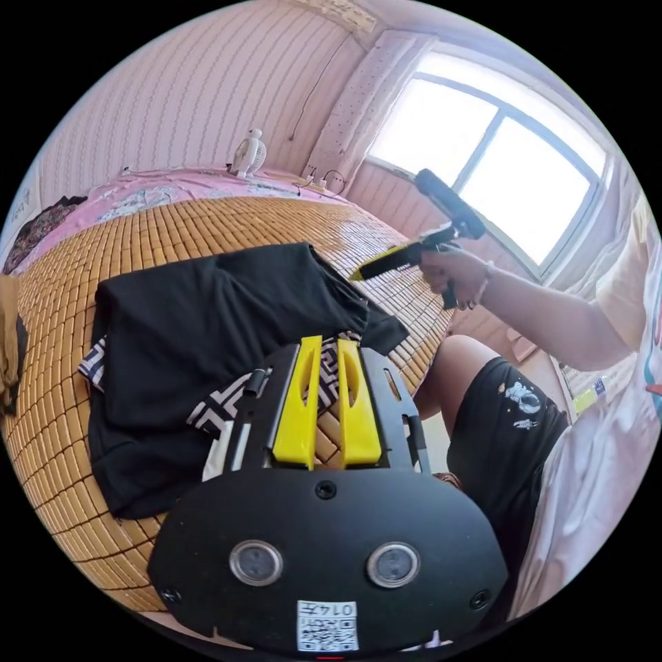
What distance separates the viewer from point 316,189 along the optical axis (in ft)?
3.51

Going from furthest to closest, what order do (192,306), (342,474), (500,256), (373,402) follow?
(500,256), (192,306), (373,402), (342,474)

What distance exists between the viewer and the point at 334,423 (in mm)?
212

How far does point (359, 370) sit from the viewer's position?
0.315ft

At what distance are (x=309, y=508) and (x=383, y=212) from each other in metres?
1.90

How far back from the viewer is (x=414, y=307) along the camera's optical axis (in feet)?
1.56

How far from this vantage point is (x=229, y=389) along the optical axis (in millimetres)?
177

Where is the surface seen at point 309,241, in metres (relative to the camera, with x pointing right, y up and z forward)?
(-0.069, 0.270, 0.507)

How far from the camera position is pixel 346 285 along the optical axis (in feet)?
1.32

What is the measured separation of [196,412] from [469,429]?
1.318 feet

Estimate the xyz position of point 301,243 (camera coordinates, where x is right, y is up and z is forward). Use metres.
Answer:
(-0.076, 0.216, 0.411)

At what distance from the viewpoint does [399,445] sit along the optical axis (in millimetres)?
62

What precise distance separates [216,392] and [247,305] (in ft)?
0.46

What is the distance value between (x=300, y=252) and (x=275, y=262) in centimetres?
6.7

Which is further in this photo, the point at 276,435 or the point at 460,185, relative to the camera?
the point at 460,185

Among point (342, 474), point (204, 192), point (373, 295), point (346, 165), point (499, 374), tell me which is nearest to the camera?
point (342, 474)

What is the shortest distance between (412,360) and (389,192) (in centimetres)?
170.6

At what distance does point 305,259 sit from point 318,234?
0.25 metres

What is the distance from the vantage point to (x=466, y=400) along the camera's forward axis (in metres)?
0.31

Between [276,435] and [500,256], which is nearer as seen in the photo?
[276,435]

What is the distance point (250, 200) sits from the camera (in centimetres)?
59.5

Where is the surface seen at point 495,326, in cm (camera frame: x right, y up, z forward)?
(132.7, 9.3, 127.7)
